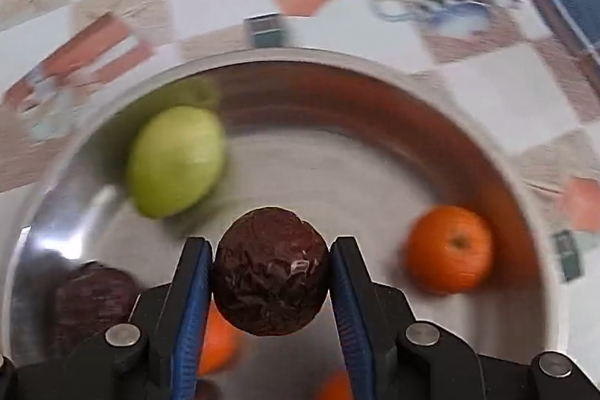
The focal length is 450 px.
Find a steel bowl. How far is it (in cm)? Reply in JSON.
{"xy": [526, 211], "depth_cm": 15.4}
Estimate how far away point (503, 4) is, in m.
0.24
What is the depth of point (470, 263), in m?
0.15
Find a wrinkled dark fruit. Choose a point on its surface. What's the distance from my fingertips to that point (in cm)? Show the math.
Where the fingertips would meet: at (269, 258), depth: about 12.9 cm
Wrinkled dark fruit: at (272, 271), depth: about 11.0 cm
Ahead = object depth - fingertip depth = 11.0 - 12.9 = -1.9 cm
Right of the fingertips: about 0.1 cm
Down from the fingertips: about -0.2 cm
Straight-line distance = sqrt(ahead^2 + right^2 + down^2) = sqrt((-1.9)^2 + 0.1^2 + (-0.2)^2) = 1.9 cm
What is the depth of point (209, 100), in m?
0.21
